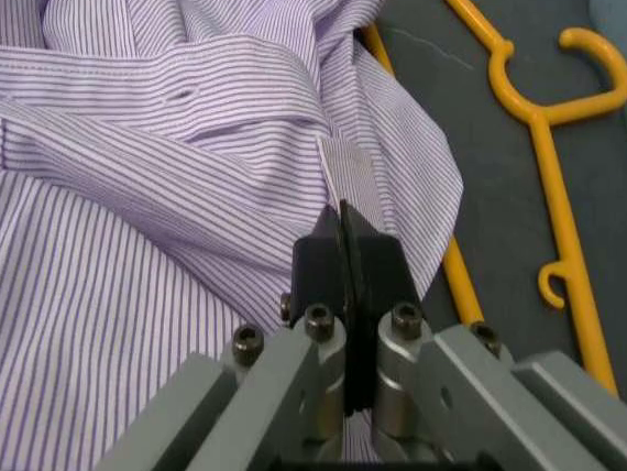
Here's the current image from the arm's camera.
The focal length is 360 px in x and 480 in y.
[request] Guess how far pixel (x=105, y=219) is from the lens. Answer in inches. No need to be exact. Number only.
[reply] 6
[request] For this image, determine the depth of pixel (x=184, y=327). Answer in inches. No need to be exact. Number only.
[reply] 5
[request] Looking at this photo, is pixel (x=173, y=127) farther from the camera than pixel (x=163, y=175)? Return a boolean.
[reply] true
